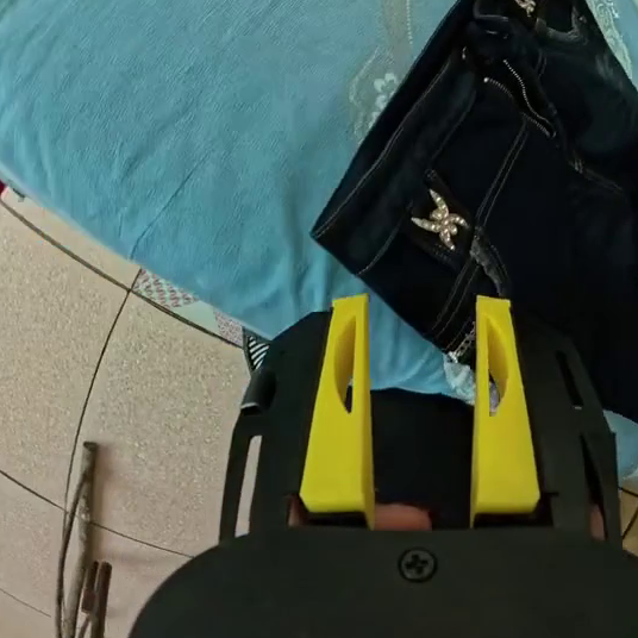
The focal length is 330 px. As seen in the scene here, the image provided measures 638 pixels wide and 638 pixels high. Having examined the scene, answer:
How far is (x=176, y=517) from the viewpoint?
91.1 centimetres

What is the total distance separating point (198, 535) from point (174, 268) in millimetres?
1055

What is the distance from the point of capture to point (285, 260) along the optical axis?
0.236m

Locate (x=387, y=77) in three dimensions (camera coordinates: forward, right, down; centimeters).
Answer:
(23.6, 4.5, -20.2)

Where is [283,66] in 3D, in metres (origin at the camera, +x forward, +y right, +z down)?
(0.212, -0.038, -0.185)

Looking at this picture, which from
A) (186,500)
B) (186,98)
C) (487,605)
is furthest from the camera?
(186,500)

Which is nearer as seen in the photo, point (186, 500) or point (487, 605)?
point (487, 605)

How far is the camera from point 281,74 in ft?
0.698

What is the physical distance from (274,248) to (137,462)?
2.990 ft

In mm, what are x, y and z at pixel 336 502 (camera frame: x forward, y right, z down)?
(65, 2, 38)

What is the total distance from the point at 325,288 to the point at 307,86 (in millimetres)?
154

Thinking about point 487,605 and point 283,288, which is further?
point 283,288

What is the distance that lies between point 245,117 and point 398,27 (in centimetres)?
17.0

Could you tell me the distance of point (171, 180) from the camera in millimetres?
205

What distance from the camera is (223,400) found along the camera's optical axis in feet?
3.041

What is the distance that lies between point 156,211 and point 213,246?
0.151ft

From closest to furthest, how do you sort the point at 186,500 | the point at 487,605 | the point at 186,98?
1. the point at 487,605
2. the point at 186,98
3. the point at 186,500

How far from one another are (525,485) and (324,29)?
0.315 m

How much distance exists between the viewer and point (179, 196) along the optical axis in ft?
0.685

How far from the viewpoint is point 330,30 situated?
0.707 ft

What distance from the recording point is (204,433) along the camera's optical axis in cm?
91.5

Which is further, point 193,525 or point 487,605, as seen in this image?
point 193,525

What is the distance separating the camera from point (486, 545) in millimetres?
45
